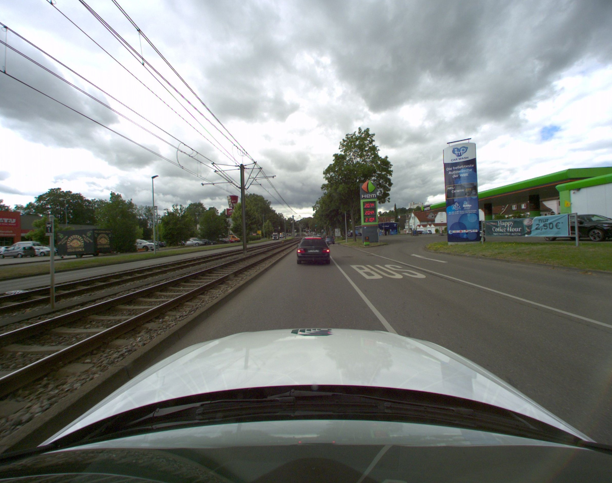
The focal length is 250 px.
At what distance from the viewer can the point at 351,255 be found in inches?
711

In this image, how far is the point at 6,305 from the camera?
632 cm

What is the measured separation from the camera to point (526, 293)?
590 cm

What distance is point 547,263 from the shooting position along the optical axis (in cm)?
910

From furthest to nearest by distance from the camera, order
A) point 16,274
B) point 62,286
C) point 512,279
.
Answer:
1. point 16,274
2. point 62,286
3. point 512,279

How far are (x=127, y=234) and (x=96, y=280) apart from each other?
2551 centimetres

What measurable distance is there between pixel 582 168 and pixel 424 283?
23.9 meters

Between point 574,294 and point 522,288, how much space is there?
3.14 feet

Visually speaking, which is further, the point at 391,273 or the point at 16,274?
the point at 16,274

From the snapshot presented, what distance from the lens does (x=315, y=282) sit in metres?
7.92

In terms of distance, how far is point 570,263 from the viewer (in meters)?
8.49

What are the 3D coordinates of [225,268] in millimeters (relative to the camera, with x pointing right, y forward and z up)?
(-3887, 12057, -1273)

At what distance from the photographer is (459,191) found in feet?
59.3

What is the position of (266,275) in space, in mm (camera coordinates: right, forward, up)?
(-1502, 9443, -1260)

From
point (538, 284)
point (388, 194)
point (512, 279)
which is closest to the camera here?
point (538, 284)

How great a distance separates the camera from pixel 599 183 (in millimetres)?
17925

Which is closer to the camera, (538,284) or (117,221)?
(538,284)

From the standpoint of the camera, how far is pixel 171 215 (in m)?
43.4

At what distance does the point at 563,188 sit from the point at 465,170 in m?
10.4

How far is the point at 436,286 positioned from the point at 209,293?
617 cm

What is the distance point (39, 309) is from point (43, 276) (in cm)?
1224

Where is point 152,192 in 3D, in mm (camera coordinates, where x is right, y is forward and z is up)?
(-15959, 25746, 5042)
